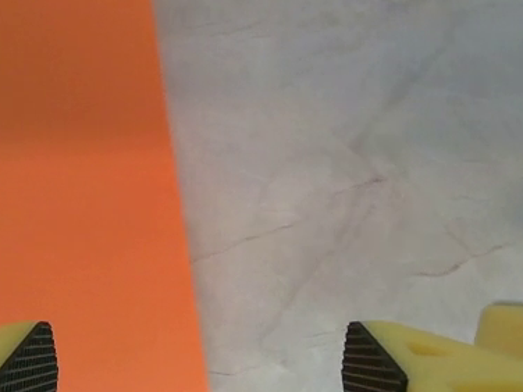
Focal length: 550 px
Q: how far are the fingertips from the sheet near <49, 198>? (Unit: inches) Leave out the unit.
5.5

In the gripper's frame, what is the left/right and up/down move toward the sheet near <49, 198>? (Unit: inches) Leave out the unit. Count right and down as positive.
(-2.3, 1.7)

